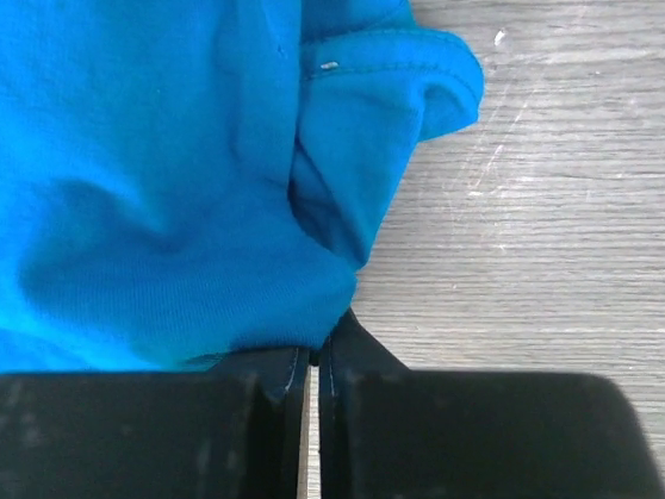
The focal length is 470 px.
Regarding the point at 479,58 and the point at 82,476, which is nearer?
the point at 82,476

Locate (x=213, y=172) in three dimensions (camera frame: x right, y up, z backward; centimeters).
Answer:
(-3.0, 2.0, -11.8)

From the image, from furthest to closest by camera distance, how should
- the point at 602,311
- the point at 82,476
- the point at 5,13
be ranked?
the point at 602,311, the point at 5,13, the point at 82,476

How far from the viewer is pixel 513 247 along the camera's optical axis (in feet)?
0.463

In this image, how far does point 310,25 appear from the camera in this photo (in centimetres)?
11.1

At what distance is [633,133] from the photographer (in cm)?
12.4

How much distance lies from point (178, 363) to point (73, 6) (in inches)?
3.27

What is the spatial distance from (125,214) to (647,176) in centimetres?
14.0

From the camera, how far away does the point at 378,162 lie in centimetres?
11.7

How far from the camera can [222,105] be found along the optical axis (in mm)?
115

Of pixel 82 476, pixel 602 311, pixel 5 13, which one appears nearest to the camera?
pixel 82 476

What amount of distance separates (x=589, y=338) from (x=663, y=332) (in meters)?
0.023

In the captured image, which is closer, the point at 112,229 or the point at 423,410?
the point at 423,410

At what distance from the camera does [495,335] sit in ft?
0.512

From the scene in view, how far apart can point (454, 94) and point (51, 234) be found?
0.340ft

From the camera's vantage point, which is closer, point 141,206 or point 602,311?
point 141,206

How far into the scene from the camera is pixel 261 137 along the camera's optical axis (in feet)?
0.383

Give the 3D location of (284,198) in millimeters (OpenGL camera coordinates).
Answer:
(-13, 13, -121)

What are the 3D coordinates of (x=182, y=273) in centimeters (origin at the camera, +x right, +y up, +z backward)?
(-3.5, -0.5, -10.8)

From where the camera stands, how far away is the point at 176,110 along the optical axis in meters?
0.111

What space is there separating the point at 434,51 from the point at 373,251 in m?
0.060

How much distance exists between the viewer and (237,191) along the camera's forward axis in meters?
0.120

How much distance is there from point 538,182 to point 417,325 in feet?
0.191
